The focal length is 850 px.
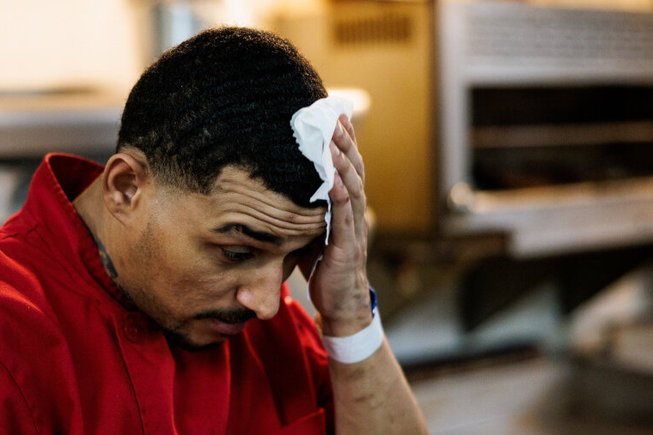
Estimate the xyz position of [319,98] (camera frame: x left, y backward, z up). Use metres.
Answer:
(0.01, -0.97, 0.13)

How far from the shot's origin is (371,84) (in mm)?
2308

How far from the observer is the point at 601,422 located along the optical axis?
2920 mm

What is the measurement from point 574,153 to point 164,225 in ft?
7.44

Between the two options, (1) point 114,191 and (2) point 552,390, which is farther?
(2) point 552,390

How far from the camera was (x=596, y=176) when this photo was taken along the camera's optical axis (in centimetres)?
271

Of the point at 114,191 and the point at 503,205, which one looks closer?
the point at 114,191

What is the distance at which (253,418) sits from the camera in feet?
3.77

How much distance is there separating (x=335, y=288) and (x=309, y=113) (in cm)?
29

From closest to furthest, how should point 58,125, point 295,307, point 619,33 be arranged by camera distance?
point 295,307 → point 58,125 → point 619,33

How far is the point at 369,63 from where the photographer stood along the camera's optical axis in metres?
2.30

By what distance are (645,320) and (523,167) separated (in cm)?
127

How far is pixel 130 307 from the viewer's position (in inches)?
40.2

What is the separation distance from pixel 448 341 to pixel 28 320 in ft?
7.63

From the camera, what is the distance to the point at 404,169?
90.2 inches

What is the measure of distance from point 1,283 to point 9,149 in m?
0.74

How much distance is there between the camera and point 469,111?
247 centimetres

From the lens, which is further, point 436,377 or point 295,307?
point 436,377

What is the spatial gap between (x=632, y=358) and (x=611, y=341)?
0.10m

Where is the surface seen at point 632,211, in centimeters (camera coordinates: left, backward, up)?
(-91, -258, 2)

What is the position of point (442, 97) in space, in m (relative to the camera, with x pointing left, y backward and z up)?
(-0.29, -2.19, 0.30)

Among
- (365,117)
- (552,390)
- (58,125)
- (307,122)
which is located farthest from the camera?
(552,390)

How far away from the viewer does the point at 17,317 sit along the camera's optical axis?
882mm
